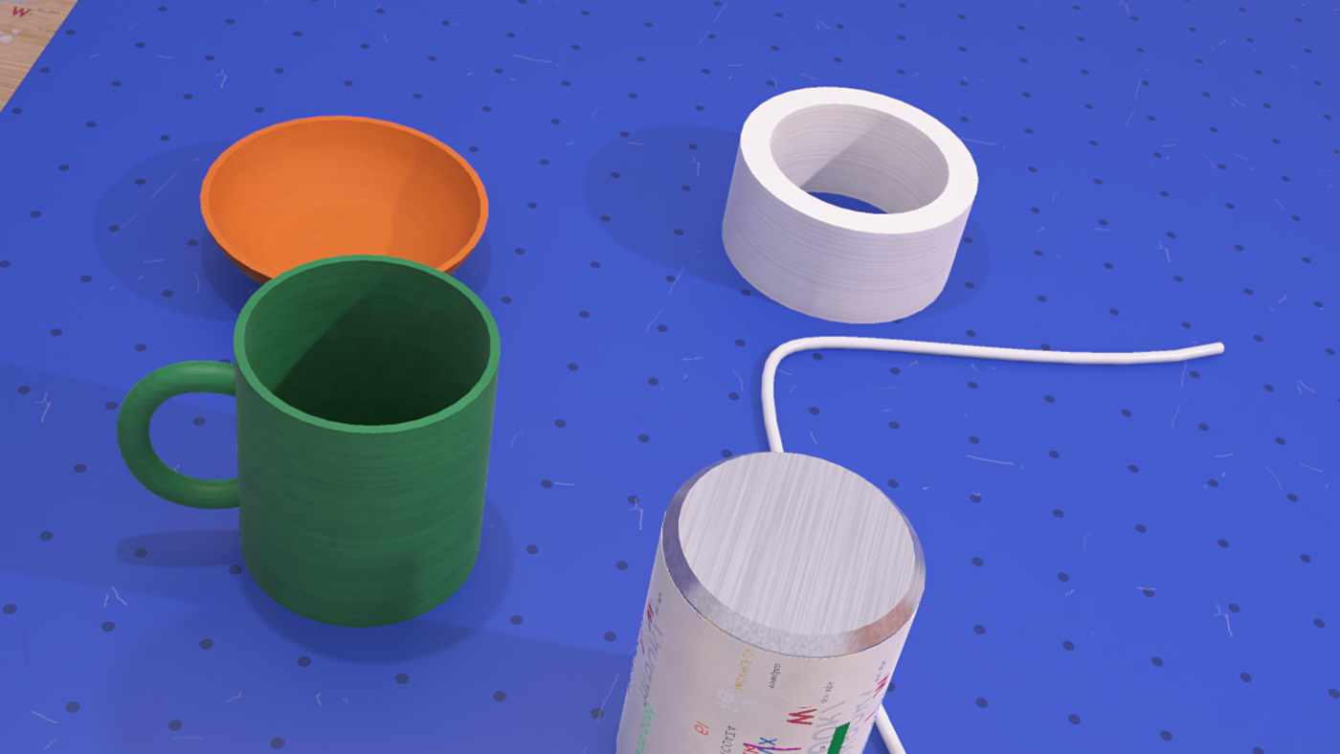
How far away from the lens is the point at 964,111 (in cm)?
85.0

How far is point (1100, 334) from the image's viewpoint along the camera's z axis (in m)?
0.741

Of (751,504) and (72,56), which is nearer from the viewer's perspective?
(751,504)

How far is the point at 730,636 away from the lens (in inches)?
18.07

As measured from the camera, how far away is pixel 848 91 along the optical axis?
0.760 meters

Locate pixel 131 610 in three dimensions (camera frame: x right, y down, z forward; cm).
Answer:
(-17.4, 7.6, 56.6)

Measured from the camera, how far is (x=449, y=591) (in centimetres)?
58.6

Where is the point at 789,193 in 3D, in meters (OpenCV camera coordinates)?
(0.048, -0.073, 0.700)

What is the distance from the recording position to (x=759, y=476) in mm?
496

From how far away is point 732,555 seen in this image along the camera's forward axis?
47.3 cm

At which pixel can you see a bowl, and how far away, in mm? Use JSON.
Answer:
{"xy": [342, 196], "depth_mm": 725}

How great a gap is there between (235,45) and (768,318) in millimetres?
284

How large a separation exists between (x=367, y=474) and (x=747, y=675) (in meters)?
0.135

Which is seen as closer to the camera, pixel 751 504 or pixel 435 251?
pixel 751 504

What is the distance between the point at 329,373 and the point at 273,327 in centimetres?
3.9

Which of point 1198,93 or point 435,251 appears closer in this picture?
point 435,251

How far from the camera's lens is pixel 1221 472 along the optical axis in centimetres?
68.9

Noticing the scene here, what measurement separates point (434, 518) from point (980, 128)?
40.2 cm
